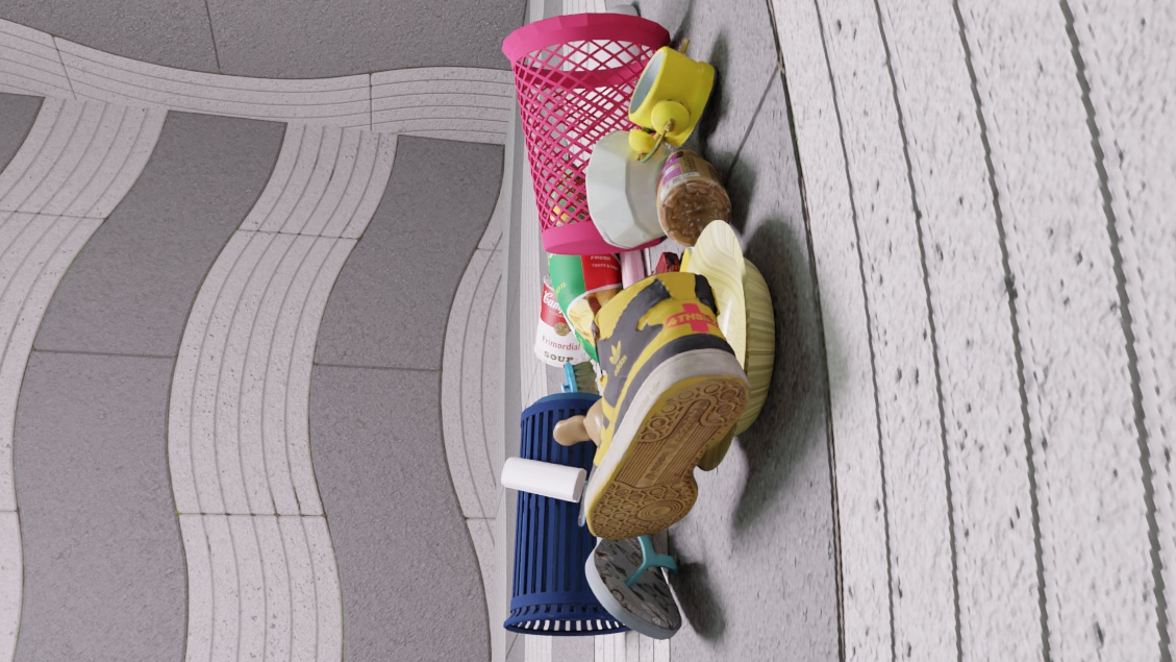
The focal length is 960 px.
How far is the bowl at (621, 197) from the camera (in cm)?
93.2
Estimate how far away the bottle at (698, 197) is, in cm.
83.0
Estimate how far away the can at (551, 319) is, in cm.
137.8
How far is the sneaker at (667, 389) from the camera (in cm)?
69.1
